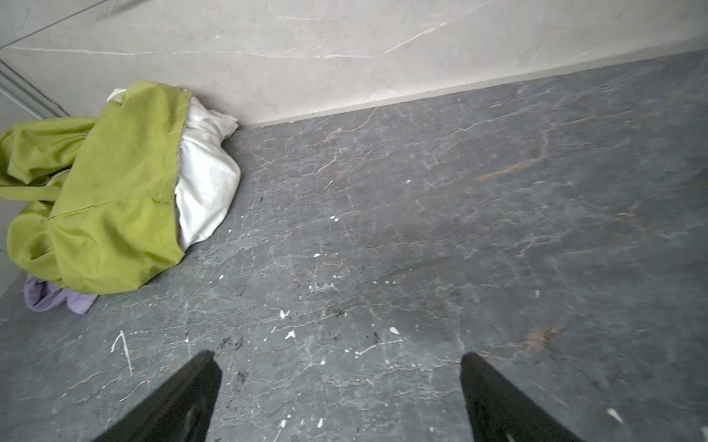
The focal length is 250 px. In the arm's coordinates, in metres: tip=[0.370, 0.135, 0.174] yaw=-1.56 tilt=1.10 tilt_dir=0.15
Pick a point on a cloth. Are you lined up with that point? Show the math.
Cloth: pixel (92, 237)
Where the gripper would land if it went straight down: (385, 386)
Offset right in the image ≈ -0.342 m
Offset up in the image ≈ 0.154 m
Image right, in the arm's axes = (cos(yaw), sin(yaw)) = (cos(-1.56), sin(-1.56)) = (0.011, -1.000)
Image up, in the arm's axes = (-sin(yaw), cos(yaw)) = (1.000, 0.011)
Move = offset right * image right + offset up * image up = -0.342 * (0.011, -1.000) + 0.154 * (1.000, 0.011) = (0.150, 0.344) m
Goal = tip + move = (0.370, 0.135) + (0.150, 0.344) = (0.520, 0.479) m
Length of the move = sqrt(0.150^2 + 0.344^2) = 0.375 m
Lined up (within 0.02 m)? 0.375 >= 0.02, so no
